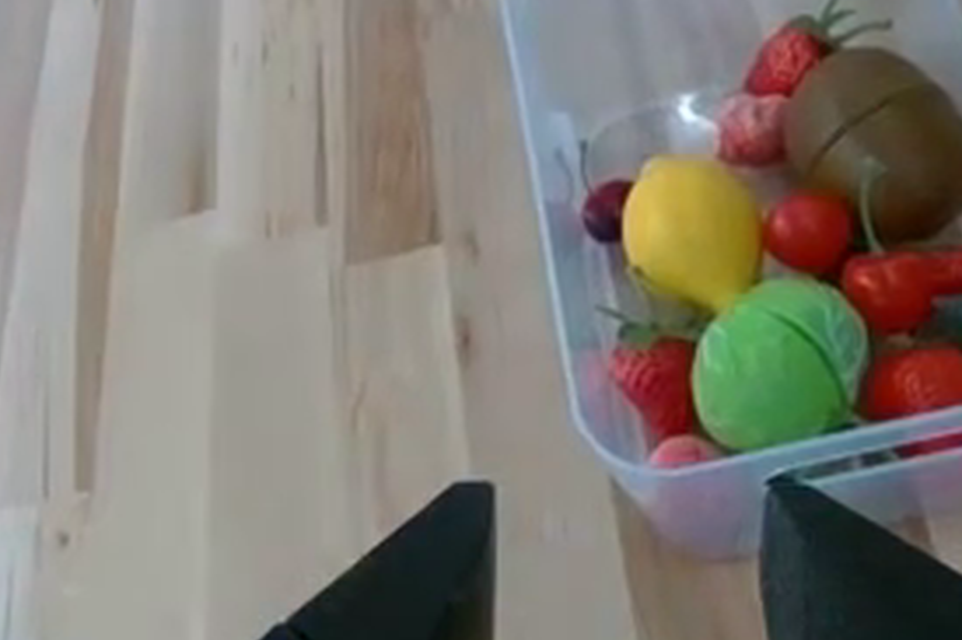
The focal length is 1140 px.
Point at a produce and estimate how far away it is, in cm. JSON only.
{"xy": [876, 124], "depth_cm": 33.1}
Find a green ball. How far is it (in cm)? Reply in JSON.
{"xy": [785, 340], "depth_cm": 30.3}
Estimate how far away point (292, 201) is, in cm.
43.4
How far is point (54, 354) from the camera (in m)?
0.422
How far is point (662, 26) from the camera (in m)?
0.436
